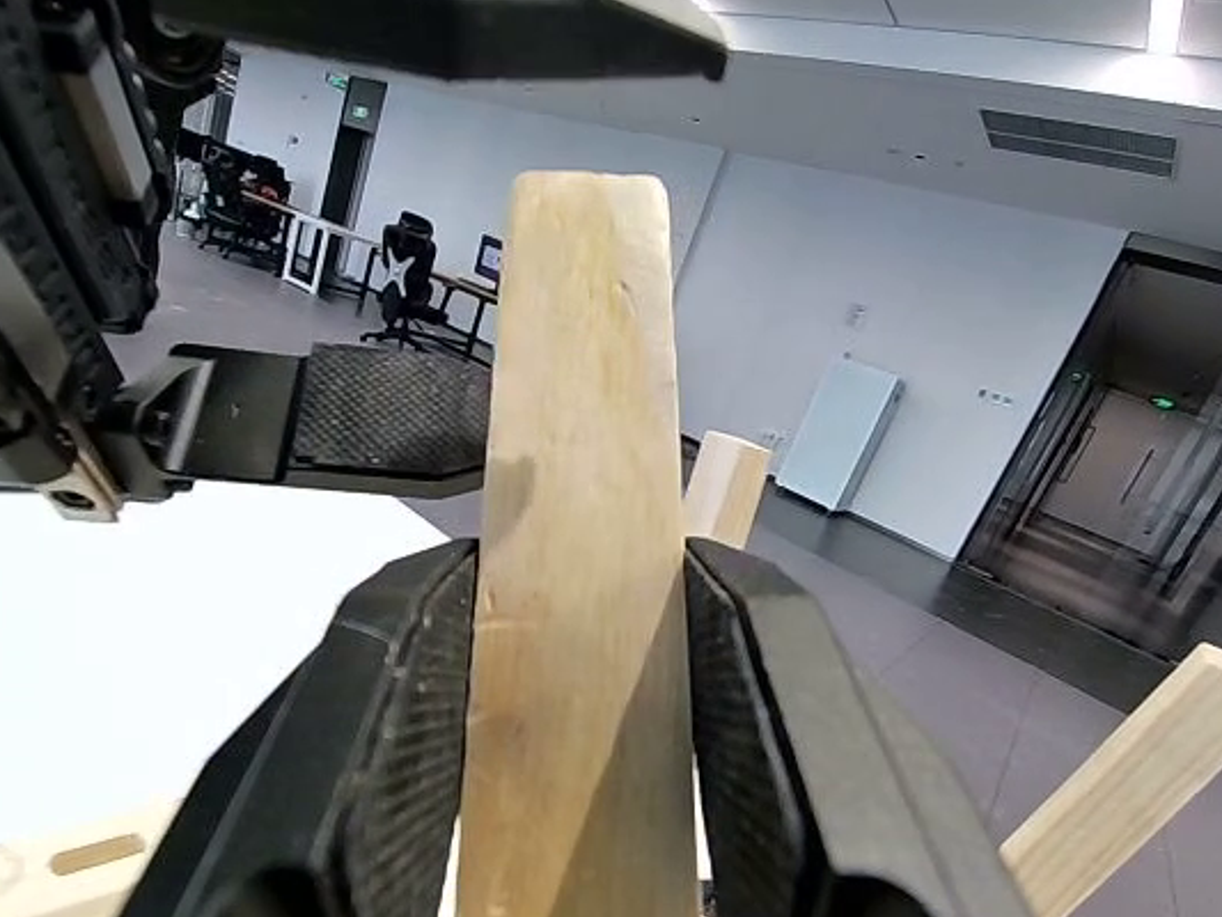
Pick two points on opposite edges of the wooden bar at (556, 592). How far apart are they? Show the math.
True size ≈ 2.7 cm
Endpoints: (478, 592), (682, 592)
Size in the image = 682 − 478 = 204 px
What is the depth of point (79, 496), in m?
0.119
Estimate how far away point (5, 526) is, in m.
0.448
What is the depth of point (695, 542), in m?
0.099
